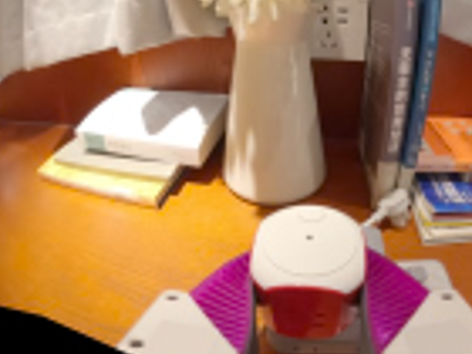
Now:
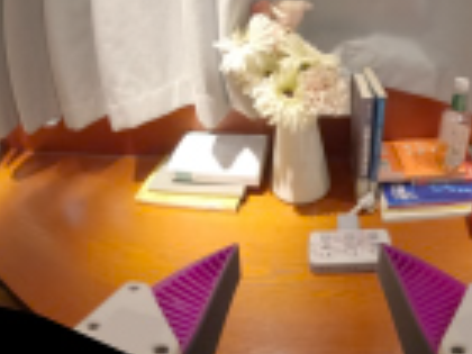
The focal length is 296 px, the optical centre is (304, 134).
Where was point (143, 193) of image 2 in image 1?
[48, 166]
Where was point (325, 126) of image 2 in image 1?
[321, 84]
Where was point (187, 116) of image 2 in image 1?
[126, 66]
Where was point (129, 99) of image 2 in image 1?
[48, 24]
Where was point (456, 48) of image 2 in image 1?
out of view
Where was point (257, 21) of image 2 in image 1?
out of view
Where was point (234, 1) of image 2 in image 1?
out of view
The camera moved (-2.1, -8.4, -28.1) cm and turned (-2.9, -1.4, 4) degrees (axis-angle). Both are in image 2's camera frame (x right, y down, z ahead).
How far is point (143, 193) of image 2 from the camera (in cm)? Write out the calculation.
In image 1: (48, 166)
Lens distortion: too large to triangulate
Depth by eye ≈ 64.9 cm
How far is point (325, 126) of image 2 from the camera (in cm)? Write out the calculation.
In image 1: (321, 84)
Lens distortion: small
Corrected for the turn = (321, 84) rotated by (2.9, 1.4, -4) degrees = (324, 67)
Parallax in y = 67 - 126 = -59 px
Pixels from centre = 67 - 134 = -67 px
Depth = (focal length × move down - pixels from centre × move ahead) / parallax = (296 × (-8.4) - (-67) × (-28.1)) / (-59) = (-2486.4 - 1882.7) / (-59) = -4369.1 / (-59) = 74.1 cm
